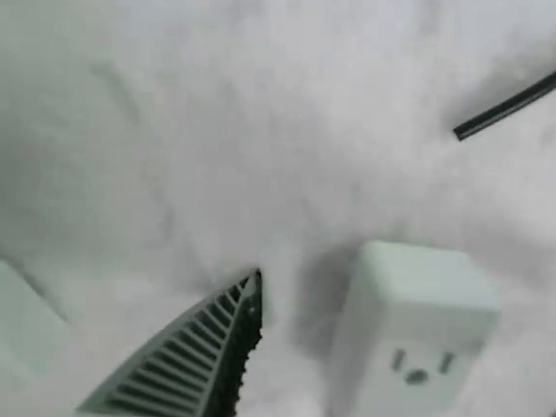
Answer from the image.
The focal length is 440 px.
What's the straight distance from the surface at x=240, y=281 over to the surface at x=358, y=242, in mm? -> 33 mm.
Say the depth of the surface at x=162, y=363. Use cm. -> 9 cm.
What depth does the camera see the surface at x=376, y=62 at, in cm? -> 9 cm.
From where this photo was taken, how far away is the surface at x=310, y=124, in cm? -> 10 cm.
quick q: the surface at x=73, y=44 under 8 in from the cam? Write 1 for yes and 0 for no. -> 1
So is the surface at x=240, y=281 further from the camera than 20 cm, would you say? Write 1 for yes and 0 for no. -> 0
